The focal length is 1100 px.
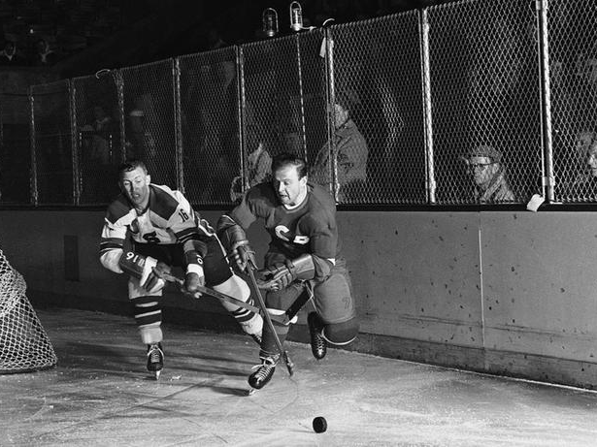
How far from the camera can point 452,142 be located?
8.05 m

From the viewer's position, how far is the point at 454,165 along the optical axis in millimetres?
8037

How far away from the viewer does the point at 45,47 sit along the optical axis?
19.6m

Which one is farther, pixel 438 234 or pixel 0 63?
pixel 0 63

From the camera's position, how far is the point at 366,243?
864 cm

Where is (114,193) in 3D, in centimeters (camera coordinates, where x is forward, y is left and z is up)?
(1174, 196, 32)

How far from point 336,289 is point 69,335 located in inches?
151

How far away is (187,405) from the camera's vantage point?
23.0 ft

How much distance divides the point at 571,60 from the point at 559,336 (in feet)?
5.87

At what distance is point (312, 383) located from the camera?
298 inches

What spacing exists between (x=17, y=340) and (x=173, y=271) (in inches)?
89.2

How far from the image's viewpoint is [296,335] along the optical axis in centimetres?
940

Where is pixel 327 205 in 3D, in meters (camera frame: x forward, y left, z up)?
(7.32, -0.19, 0.12)

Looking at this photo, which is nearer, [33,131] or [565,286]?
[565,286]

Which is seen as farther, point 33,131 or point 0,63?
point 0,63

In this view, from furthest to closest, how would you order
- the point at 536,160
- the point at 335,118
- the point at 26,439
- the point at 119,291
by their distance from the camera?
the point at 119,291, the point at 335,118, the point at 536,160, the point at 26,439

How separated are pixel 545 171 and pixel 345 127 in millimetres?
2037

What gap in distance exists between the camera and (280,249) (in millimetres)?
7624

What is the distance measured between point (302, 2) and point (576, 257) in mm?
7482

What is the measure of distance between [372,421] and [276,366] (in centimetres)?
162

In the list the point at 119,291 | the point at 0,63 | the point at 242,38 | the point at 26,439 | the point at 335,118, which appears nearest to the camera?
the point at 26,439

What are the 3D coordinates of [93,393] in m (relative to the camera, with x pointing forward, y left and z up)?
(7.58, 1.41, -1.17)

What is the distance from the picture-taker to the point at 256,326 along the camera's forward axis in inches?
321
